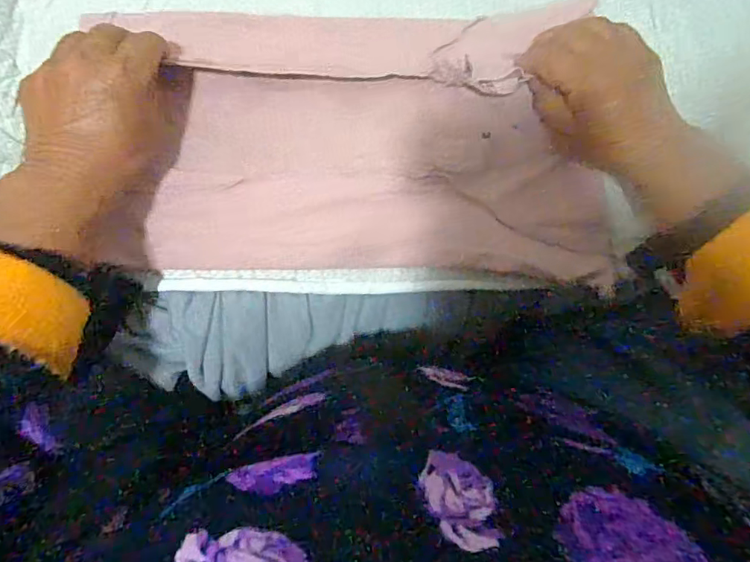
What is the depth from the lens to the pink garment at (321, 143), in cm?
39.2
